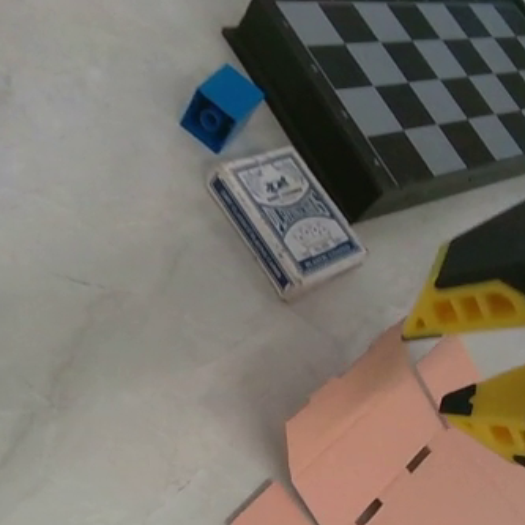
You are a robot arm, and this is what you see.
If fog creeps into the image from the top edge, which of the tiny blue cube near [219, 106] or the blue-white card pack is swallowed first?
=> the tiny blue cube
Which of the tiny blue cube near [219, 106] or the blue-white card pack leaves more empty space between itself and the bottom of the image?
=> the tiny blue cube
